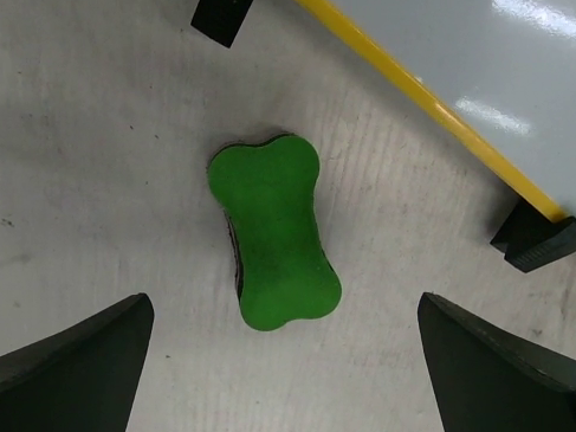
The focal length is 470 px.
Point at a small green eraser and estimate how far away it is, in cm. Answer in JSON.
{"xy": [264, 182], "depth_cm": 16.2}
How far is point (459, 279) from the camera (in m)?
0.21
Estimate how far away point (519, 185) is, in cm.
16.6
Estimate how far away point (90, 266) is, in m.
0.18
